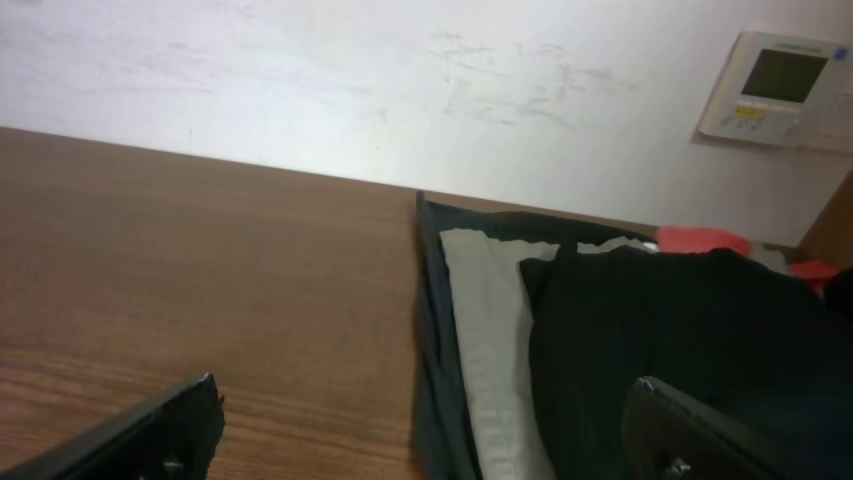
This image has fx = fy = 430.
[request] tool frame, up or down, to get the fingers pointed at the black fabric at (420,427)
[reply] down
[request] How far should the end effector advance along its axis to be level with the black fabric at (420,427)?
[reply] approx. 0.132 m
